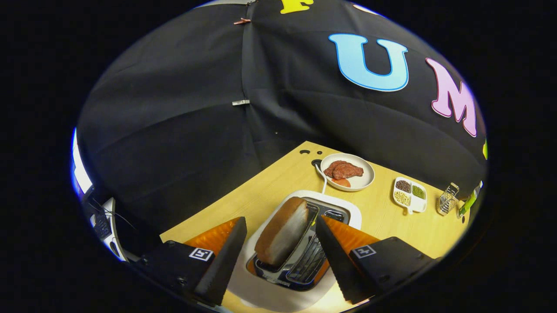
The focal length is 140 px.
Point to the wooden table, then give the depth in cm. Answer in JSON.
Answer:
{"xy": [270, 182], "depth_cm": 47.2}

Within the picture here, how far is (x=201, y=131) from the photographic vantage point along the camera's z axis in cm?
58.0

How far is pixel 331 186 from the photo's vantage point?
442 millimetres

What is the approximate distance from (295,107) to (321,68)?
27.5 cm

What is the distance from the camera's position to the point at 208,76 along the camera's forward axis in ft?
1.59

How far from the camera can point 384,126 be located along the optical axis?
46.1 cm

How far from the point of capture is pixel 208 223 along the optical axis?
1.049 ft

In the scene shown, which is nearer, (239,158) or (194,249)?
(194,249)

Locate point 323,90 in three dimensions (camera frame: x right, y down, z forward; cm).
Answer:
(18.3, -36.8, 54.1)

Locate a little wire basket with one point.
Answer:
(447, 199)

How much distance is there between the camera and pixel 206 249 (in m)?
0.07

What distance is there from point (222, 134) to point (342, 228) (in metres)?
0.72

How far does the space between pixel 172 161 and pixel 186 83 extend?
1.335ft

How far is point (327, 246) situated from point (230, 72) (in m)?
0.83

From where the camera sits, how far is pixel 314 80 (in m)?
0.53

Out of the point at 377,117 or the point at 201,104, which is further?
the point at 201,104

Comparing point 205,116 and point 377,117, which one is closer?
point 377,117

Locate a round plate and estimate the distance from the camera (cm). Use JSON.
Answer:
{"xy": [363, 182], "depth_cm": 43.4}

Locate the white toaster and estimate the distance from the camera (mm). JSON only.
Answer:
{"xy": [348, 213], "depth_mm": 173}

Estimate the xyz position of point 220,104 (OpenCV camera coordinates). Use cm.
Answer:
(-30.7, -33.0, 60.4)

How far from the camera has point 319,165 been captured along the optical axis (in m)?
0.54
